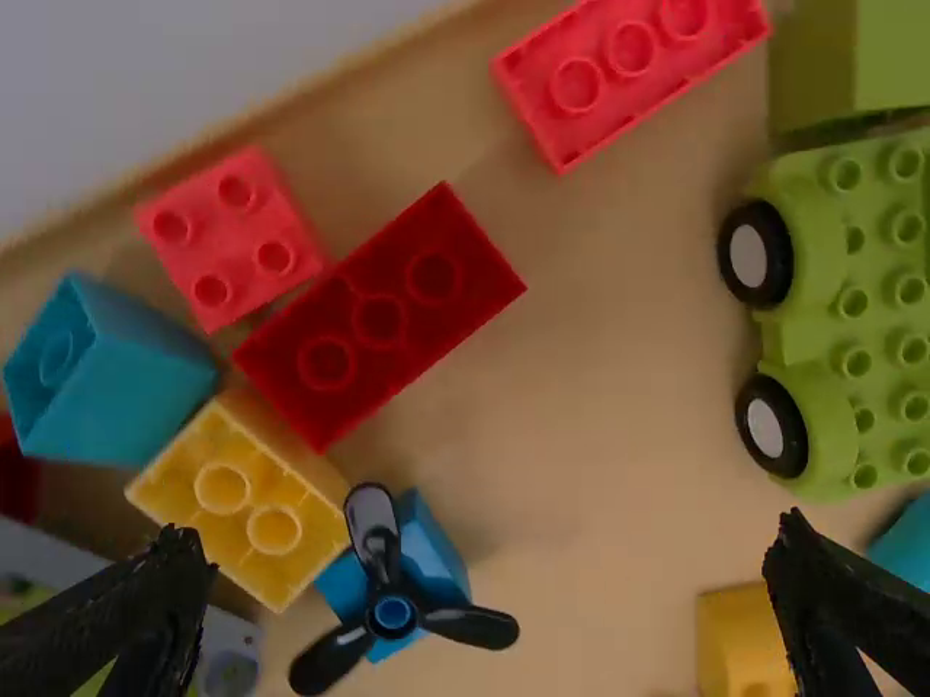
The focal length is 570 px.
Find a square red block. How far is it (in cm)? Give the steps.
Location: (227, 233)
Endpoints: (195, 176), (269, 301)
Apparent span = √((269 - 195)² + (301 - 176)²) = 145 px
Physical span ≈ 3.3 cm
Distance = focal length · physical span / apparent span = 570 · 3.3 / 145 = 13.0 cm
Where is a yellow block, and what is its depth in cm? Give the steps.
Location: (237, 478)
Endpoints: (179, 434), (321, 569)
Apparent span = √((321 - 179)² + (569 - 434)²) = 196 px
Physical span ≈ 4.9 cm
Distance = focal length · physical span / apparent span = 570 · 4.9 / 196 = 14.2 cm
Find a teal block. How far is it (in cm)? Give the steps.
Location: (105, 378)
Endpoints: (56, 458), (154, 311)
Apparent span = √((154 - 56)² + (458 - 311)²) = 177 px
Physical span ≈ 4.1 cm
Distance = focal length · physical span / apparent span = 570 · 4.1 / 177 = 13.2 cm
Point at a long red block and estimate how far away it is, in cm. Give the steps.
Location: (427, 279)
Endpoints: (275, 403), (485, 235)
Apparent span = √((485 - 275)² + (403 - 235)²) = 269 px
Physical span ≈ 6.6 cm
Distance = focal length · physical span / apparent span = 570 · 6.6 / 269 = 14.0 cm
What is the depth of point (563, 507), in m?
0.174
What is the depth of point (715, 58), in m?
0.143
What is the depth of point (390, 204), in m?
0.153
